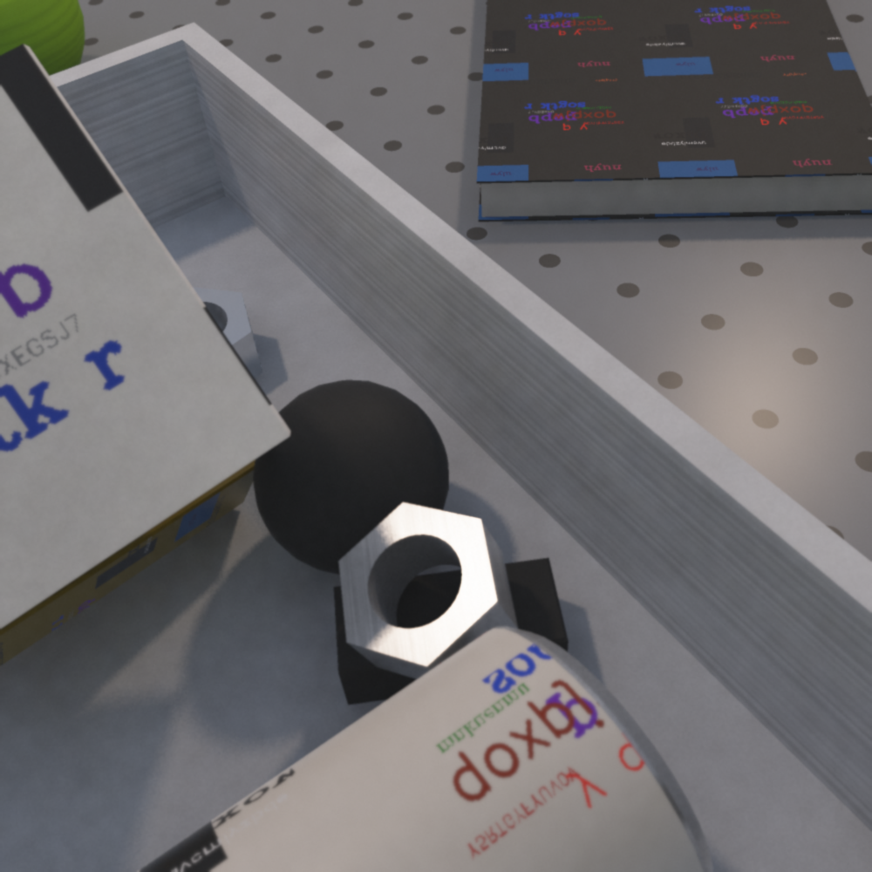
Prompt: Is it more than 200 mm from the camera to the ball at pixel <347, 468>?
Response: Yes

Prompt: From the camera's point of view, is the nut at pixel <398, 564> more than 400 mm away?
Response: No

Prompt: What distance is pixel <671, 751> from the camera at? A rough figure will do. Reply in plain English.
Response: Depth: 254 mm.

